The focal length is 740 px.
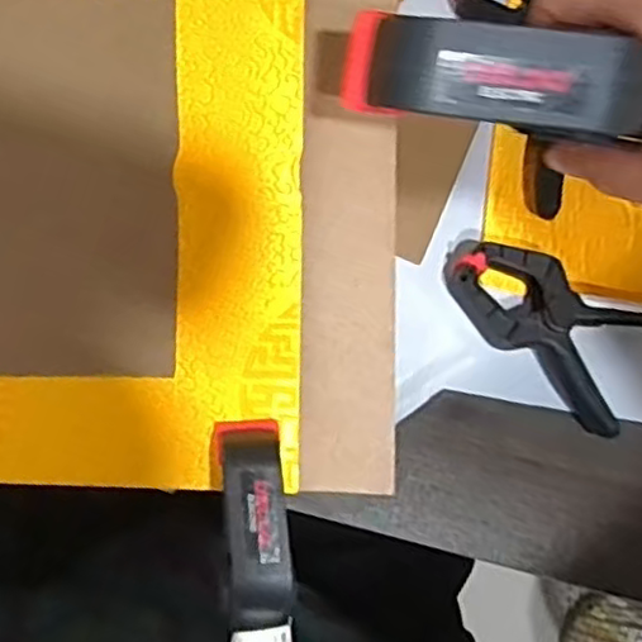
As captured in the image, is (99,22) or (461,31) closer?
(461,31)

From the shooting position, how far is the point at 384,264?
25.8 centimetres

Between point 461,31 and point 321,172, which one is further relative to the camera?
point 321,172

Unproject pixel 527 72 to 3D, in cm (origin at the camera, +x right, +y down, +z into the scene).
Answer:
(5.3, -6.7, 20.6)

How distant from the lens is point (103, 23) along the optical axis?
22.9 centimetres

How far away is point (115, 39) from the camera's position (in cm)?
23.1

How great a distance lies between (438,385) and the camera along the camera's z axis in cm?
42.2

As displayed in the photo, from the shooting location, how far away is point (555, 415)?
44.6 cm

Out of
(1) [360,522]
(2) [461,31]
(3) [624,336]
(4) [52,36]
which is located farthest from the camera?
(3) [624,336]

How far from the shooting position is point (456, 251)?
1.493 ft

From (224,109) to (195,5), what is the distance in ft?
0.120

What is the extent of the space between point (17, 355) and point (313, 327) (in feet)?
0.331

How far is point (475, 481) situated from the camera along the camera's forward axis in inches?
16.91

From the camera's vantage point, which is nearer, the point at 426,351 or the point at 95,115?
the point at 95,115

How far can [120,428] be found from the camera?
0.245 m

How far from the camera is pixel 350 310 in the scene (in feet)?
0.849

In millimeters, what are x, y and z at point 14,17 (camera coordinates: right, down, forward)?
(-102, -102, 222)

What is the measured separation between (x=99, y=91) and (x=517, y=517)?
1.017ft

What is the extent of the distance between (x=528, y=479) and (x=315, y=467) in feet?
0.682

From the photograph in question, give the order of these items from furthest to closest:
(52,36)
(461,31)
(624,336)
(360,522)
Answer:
(624,336) > (360,522) > (52,36) > (461,31)

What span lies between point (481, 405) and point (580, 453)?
5.3 cm

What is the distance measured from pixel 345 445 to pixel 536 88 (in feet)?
0.411

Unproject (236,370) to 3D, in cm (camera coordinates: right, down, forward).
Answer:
(-2.9, 1.5, 24.9)
